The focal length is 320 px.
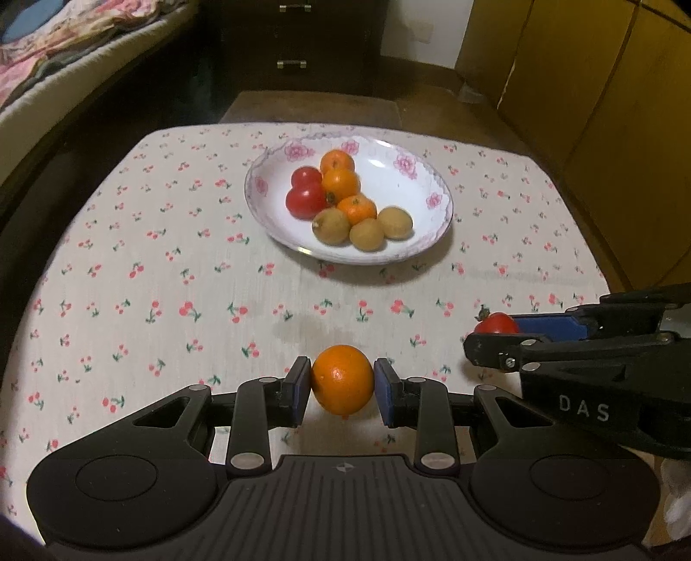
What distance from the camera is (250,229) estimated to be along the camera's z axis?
0.901 ft

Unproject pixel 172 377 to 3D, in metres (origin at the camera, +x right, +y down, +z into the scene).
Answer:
(-0.118, 0.059, 0.194)

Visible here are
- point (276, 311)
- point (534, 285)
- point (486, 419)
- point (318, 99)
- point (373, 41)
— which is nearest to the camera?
point (486, 419)

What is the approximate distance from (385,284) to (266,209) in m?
0.119

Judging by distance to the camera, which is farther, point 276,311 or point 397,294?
point 397,294

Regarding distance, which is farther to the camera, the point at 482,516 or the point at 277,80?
the point at 277,80

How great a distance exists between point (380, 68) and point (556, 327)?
1.454 metres

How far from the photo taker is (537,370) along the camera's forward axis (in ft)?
0.324

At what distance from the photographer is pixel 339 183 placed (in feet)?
0.903

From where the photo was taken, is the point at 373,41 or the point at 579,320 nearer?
the point at 579,320

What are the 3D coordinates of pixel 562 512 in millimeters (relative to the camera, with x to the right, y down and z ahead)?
(40, 40, 38)

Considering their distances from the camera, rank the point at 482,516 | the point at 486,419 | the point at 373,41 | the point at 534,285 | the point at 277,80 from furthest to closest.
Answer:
1. the point at 277,80
2. the point at 373,41
3. the point at 534,285
4. the point at 486,419
5. the point at 482,516

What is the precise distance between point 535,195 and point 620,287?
467 millimetres

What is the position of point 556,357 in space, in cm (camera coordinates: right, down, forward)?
(8.4, 2.6, 10.6)

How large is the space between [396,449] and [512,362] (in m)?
0.096

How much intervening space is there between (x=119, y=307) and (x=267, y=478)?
0.752ft

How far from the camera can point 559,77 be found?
624 millimetres

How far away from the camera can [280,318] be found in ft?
0.759

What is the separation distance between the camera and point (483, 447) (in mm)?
77

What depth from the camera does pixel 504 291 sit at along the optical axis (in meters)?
0.269

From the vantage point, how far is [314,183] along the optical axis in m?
0.271

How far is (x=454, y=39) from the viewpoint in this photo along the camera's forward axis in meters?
1.059

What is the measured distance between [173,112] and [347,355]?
0.801 meters
